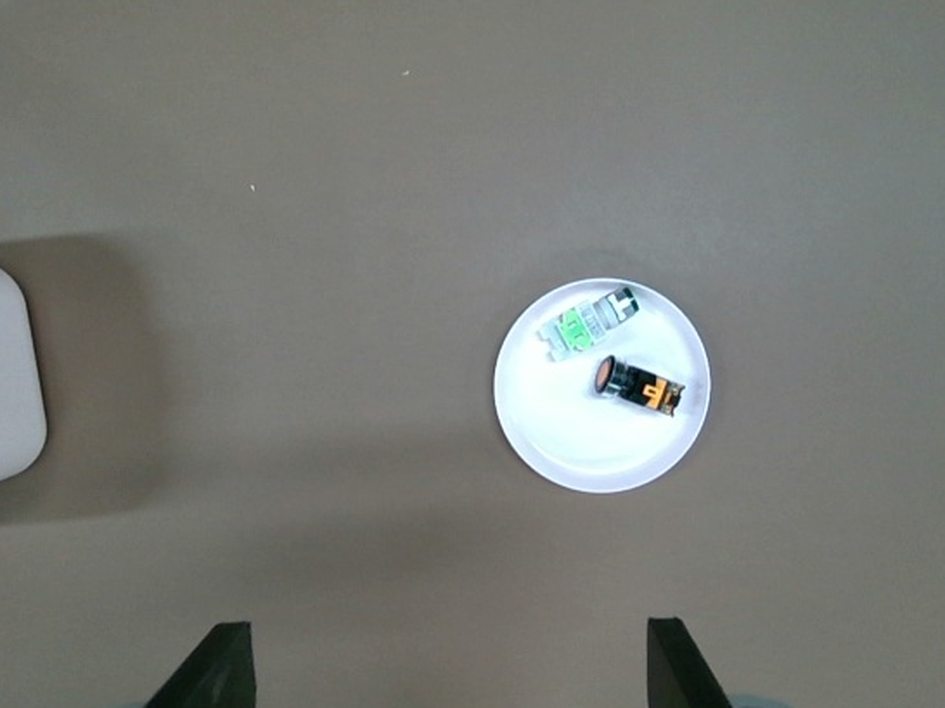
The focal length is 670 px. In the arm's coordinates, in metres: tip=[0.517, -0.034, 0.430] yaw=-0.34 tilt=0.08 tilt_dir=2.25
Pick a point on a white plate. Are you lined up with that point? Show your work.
White plate: pixel (591, 442)
Going straight down, the gripper lands at: (509, 420)
Offset right in the image ≈ 0.072 m
Offset up in the image ≈ -0.020 m
Image right, in the arm's axes = (cos(yaw), sin(yaw)) = (cos(-0.34), sin(-0.34)) = (0.943, -0.333)
Image up, in the arm's axes = (-sin(yaw), cos(yaw)) = (0.333, 0.943)
Move = offset right × image right + offset up × image up = 0.072 × (0.943, -0.333) + (-0.020) × (0.333, 0.943) = (0.061, -0.043) m
New position = tip + move = (0.517, -0.034) + (0.061, -0.043) = (0.578, -0.077) m
Distance to move = √(0.061² + (-0.043)²) = 0.075 m
Lined up (within 0.02 m)? 0.075 ≥ 0.02, so no
